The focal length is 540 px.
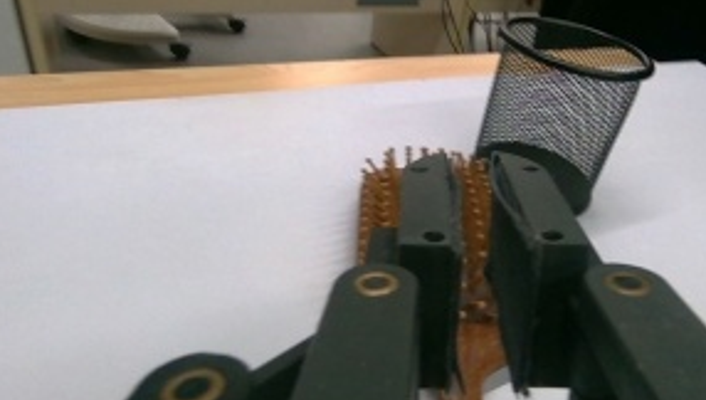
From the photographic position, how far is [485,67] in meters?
0.56

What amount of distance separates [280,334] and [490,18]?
5.531ft

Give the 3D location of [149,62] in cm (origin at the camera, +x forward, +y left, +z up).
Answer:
(180.4, 65.7, 44.8)

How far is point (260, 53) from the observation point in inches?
80.03

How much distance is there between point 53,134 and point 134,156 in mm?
53

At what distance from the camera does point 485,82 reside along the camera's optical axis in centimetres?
47.5

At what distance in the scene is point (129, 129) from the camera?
347 millimetres

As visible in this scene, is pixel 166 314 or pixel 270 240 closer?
pixel 166 314

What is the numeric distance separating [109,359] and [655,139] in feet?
1.35

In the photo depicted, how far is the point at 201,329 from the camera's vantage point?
22.8 centimetres

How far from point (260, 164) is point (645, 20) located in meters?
1.27

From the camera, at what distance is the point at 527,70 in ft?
0.90

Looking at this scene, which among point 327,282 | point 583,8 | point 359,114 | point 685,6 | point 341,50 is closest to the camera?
point 327,282

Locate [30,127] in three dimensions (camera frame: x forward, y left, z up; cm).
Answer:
(33.9, 19.0, 4.4)

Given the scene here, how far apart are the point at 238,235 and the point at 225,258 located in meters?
0.02

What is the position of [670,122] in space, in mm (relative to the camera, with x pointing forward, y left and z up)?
(450, -286, 69)

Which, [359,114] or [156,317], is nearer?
[156,317]

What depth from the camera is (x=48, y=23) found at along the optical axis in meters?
1.28

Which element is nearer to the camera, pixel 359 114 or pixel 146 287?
pixel 146 287

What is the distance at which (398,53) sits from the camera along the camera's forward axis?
2.02 m

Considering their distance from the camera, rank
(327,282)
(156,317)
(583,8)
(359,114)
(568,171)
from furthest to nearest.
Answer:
(583,8) → (359,114) → (568,171) → (327,282) → (156,317)

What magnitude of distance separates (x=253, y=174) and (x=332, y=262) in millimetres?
86

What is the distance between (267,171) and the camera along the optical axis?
1.067 feet
